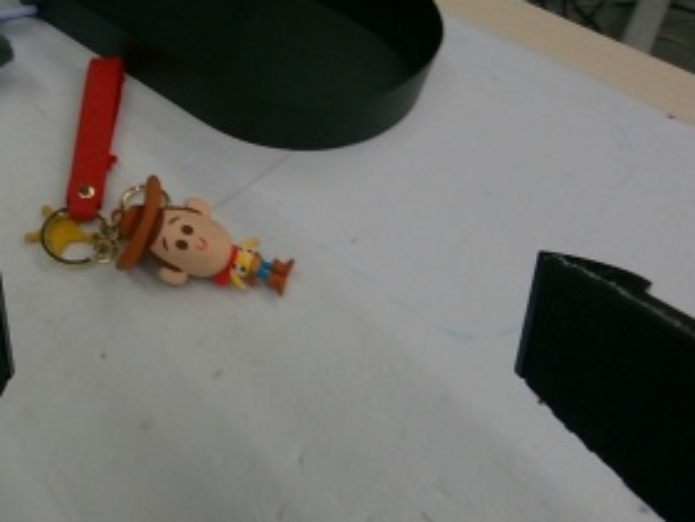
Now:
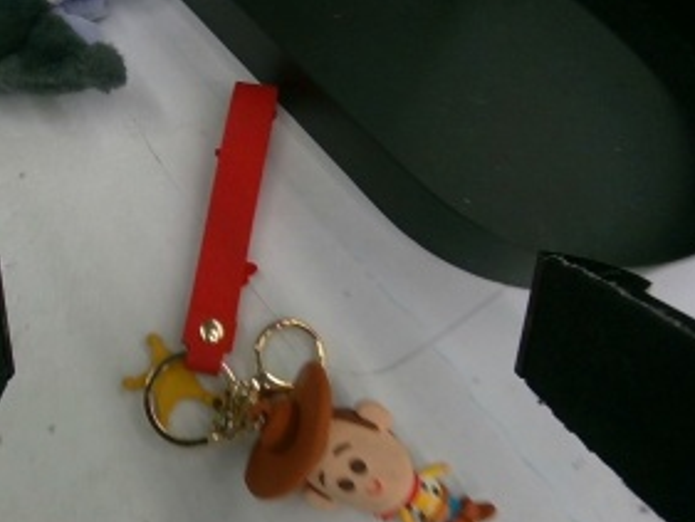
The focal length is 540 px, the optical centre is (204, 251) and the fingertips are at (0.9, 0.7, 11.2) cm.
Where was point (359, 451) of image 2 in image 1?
[187, 221]
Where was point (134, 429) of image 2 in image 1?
[37, 266]
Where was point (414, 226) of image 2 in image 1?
[231, 124]
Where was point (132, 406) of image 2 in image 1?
[33, 252]
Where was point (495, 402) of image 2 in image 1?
[295, 214]
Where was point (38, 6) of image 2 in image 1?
out of view
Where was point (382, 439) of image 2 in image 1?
[204, 217]
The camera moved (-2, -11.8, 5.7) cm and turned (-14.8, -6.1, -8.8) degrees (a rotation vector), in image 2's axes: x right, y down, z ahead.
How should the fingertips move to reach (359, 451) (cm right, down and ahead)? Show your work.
Match in image 1: (187, 221)
Lens distortion: small
Without the rotation = (187, 221) rotated by (14.8, 6.1, 8.8) degrees = (261, 78)
Disparity in y = 78 − 451 = -373 px
Pixels from centre = 78 − 251 = -173 px
Depth = (focal length × move down − pixels from centre × move ahead) ÷ disparity = (540 × (-11.8) − (-173) × 5.7) ÷ (-373) = (-6372 − (-986.1)) ÷ (-373) = -5385.9 ÷ (-373) = 14.4 cm
Right of the camera = (x − centre x) × depth ÷ focal length = (359 − 204) × 14.4 ÷ 540 = 4.1 cm
Down from the camera = (y − centre y) × depth ÷ focal length = (451 − 251) × 14.4 ÷ 540 = 5.3 cm
From the fingertips = (right, down, depth) − fingertips = (4.1, 5.3, 14.4) − (0.9, 0.7, 11.2) = (3.2, 4.6, 3.2) cm
Would closing now pinch that exact spot? no
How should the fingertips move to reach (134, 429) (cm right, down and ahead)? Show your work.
Match in image 1: (37, 266)
Lens distortion: small
Without the rotation = (37, 266) rotated by (14.8, 6.1, 8.8) degrees = (104, 104)
Disparity in y = 104 − 429 = -325 px
Pixels from centre = 104 − 251 = -147 px
Depth = (focal length × move down − pixels from centre × move ahead) ÷ disparity = (540 × (-11.8) − (-147) × 5.7) ÷ (-325) = (-6372 − (-837.9)) ÷ (-325) = -5534.1 ÷ (-325) = 17.0 cm
Right of the camera = (x − centre x) × depth ÷ focal length = (134 − 204) × 17.0 ÷ 540 = -2.2 cm
Down from the camera = (y − centre y) × depth ÷ focal length = (429 − 251) × 17.0 ÷ 540 = 5.6 cm
From the fingertips = (right, down, depth) − fingertips = (-2.2, 5.6, 17.0) − (0.9, 0.7, 11.2) = (-3.1, 4.9, 5.8) cm
Would closing now pinch that exact spot? no
